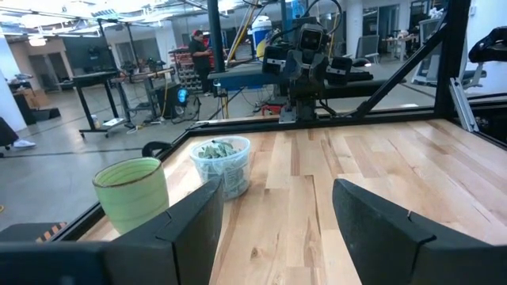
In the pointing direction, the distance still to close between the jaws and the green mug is 6.4 inches.
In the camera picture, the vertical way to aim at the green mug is down.
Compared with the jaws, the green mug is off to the left.
